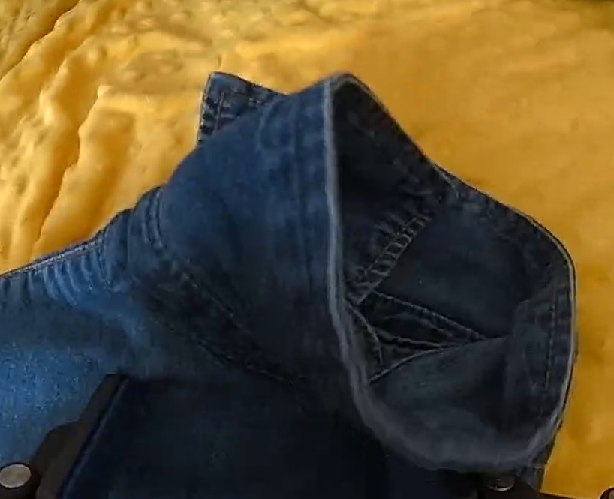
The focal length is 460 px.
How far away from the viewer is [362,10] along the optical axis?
0.21m

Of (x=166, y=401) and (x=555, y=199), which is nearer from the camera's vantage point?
(x=166, y=401)

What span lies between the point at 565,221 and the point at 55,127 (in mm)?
222

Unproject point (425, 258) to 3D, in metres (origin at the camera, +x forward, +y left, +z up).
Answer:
(0.117, -0.031, -0.002)

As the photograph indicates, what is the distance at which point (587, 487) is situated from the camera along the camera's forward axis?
0.10 m

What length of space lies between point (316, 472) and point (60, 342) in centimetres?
7.7

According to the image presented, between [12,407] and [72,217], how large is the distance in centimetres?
8.7

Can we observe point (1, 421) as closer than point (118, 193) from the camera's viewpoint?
Yes

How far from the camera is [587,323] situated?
119 millimetres

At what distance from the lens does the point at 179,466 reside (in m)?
0.10

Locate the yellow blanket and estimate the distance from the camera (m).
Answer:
(495, 63), 0.175 m

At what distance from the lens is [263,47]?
0.673ft

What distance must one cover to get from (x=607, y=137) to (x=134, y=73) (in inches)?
8.62

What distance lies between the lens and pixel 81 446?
77mm

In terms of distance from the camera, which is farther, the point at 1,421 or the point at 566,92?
the point at 566,92

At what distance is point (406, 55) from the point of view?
0.19m

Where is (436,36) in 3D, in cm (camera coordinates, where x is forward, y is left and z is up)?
(19.0, -6.1, 9.7)

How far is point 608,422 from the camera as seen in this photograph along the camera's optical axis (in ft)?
0.34
